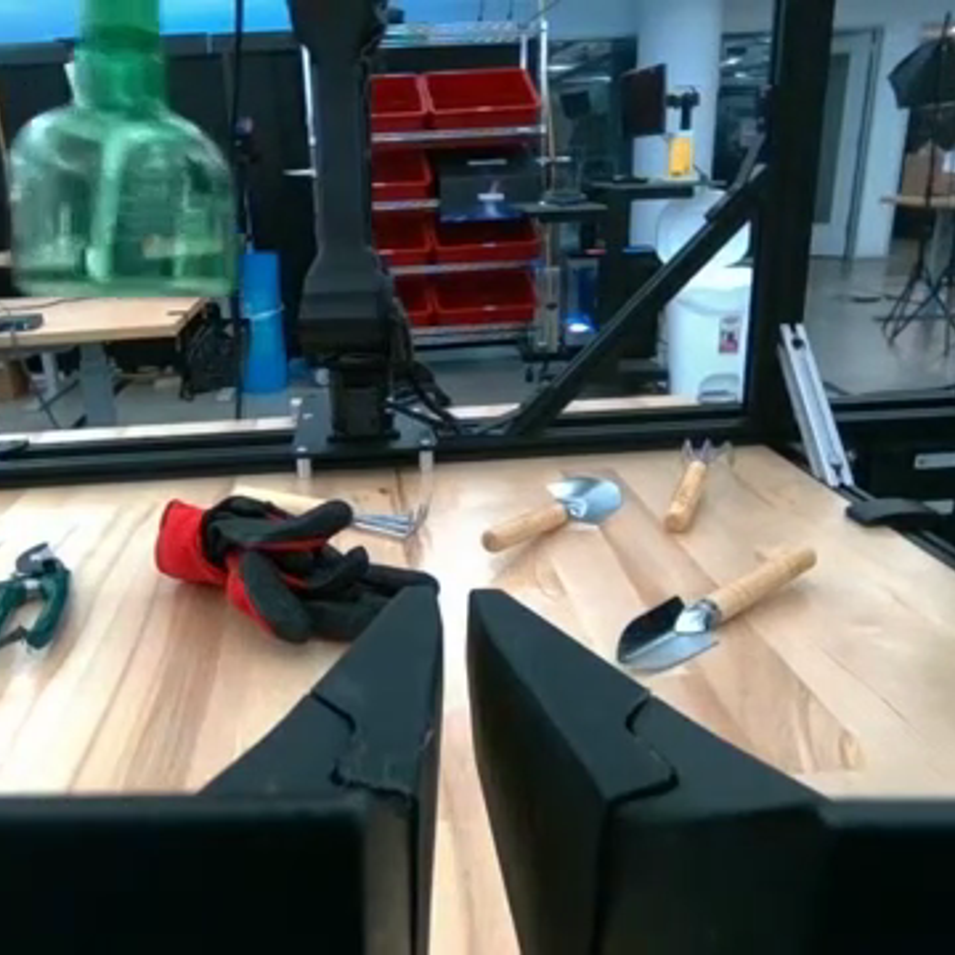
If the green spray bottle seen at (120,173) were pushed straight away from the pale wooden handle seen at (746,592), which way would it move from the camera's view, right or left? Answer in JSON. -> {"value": "left"}
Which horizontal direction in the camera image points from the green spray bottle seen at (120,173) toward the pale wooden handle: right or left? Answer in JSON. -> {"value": "right"}
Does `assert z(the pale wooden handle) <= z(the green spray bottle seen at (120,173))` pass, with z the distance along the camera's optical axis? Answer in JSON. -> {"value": "no"}
